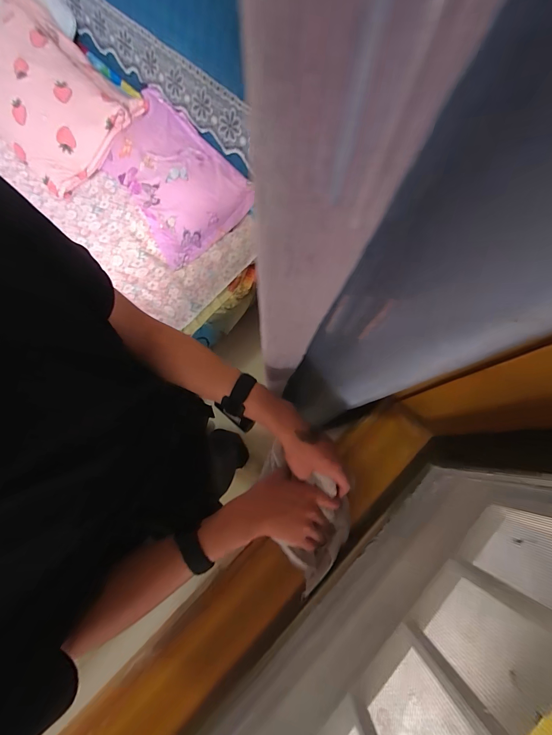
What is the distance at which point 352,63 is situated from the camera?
0.086 metres

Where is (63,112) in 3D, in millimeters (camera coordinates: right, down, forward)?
(-908, -1091, 1319)

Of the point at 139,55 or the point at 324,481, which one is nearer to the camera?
the point at 324,481

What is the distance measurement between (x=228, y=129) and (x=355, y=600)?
1.534 metres

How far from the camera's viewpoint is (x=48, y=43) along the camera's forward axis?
4.651ft

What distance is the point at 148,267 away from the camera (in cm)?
125.3

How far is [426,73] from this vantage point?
0.293 feet

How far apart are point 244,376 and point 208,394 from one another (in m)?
0.058

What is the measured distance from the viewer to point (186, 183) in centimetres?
124.2

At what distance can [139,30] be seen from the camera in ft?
4.331

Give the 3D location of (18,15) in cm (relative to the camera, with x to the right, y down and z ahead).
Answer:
(-120.6, -164.9, 144.4)

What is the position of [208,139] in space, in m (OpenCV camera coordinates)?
(-0.289, -0.978, 1.320)

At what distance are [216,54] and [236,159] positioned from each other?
0.324m

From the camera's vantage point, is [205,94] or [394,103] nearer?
[394,103]

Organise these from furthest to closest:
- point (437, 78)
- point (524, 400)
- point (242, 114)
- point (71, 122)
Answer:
point (71, 122), point (242, 114), point (524, 400), point (437, 78)

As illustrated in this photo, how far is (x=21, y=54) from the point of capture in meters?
1.395

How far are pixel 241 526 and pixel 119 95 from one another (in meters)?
1.874

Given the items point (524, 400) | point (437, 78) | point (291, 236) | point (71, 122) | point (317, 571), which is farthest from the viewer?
point (71, 122)

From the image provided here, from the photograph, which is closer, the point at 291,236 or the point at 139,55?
the point at 291,236

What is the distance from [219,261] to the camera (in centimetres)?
126.1

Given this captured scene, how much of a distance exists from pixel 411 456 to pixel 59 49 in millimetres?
2218

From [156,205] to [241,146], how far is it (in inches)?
16.31

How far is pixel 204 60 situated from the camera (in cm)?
118.6
